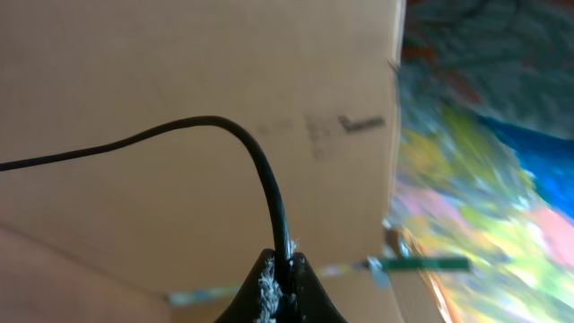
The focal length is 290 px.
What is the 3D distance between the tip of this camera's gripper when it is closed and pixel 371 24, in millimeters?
338

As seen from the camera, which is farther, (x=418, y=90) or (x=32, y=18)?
(x=418, y=90)

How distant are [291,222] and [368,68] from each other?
1.348ft

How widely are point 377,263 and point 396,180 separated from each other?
320 mm

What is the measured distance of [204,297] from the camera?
1.01 meters

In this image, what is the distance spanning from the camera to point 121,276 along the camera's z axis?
810mm

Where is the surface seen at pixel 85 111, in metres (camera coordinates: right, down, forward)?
(-0.273, -0.068, 0.390)

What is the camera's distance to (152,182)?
52.0 centimetres

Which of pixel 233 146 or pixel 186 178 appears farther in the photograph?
pixel 186 178

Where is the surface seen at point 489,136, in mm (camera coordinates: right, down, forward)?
(781, -99, 1122)

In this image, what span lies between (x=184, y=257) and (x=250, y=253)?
0.17 metres

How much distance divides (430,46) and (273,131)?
1.42 metres

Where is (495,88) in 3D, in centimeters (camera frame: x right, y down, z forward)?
(91.0, -32.4, 126.6)

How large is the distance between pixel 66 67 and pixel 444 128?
124.1 cm

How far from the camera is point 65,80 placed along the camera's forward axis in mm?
354

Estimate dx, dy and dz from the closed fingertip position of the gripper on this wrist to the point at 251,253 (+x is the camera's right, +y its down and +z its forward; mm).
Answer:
(-99, 216, 702)

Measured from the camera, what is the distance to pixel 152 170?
0.50m

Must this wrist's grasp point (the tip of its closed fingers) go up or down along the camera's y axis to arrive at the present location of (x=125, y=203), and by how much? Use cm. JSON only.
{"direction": "down", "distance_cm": 4.5}

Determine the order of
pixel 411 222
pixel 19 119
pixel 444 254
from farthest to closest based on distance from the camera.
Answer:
pixel 411 222 → pixel 444 254 → pixel 19 119

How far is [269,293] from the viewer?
70mm

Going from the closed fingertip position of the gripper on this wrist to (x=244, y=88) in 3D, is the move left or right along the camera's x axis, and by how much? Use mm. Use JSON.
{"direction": "left", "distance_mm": 58}

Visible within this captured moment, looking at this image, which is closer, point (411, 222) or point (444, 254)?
point (444, 254)

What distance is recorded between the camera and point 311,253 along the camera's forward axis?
84.3cm

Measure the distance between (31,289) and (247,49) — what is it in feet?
2.11

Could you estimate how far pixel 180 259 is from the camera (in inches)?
30.62

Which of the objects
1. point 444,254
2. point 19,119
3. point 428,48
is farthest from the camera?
point 428,48

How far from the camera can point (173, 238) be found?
68.2 centimetres
